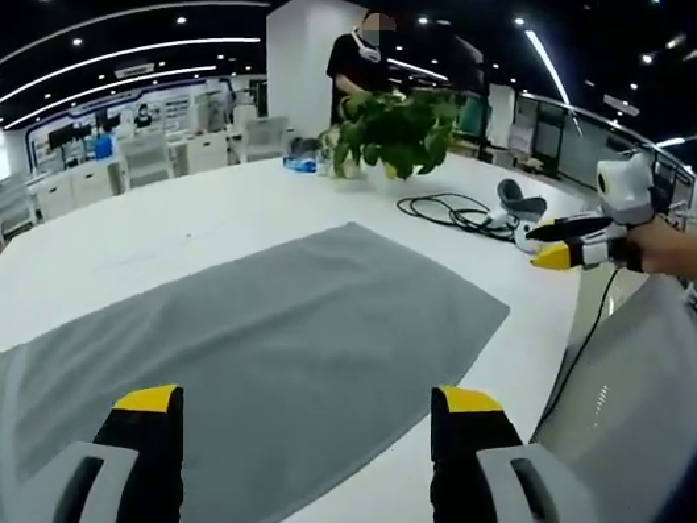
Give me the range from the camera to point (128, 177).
1879mm

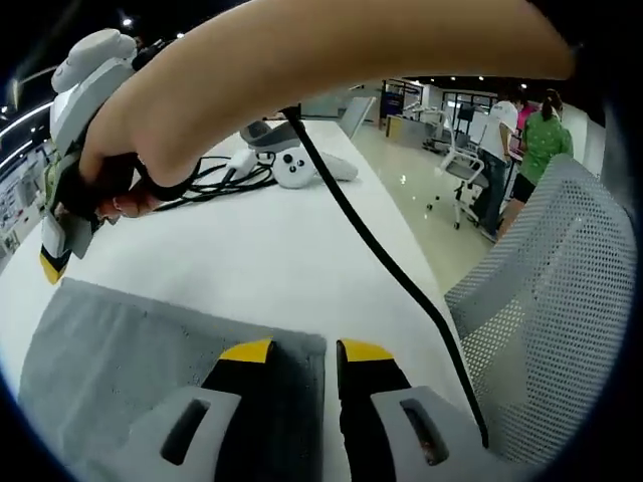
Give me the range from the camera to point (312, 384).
106mm

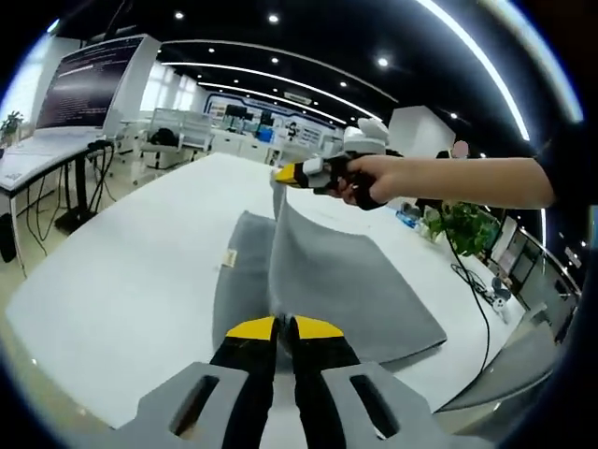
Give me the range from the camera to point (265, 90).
5134mm

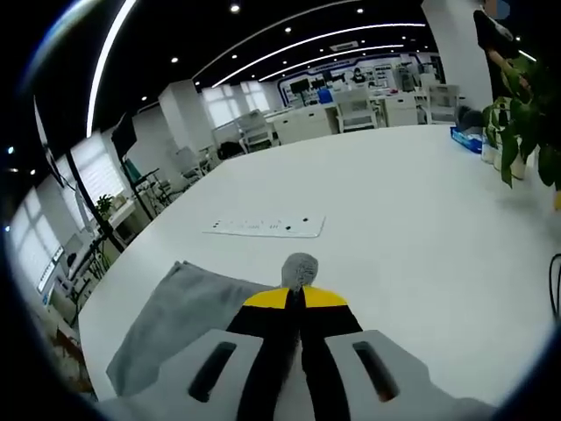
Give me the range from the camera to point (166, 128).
3680mm

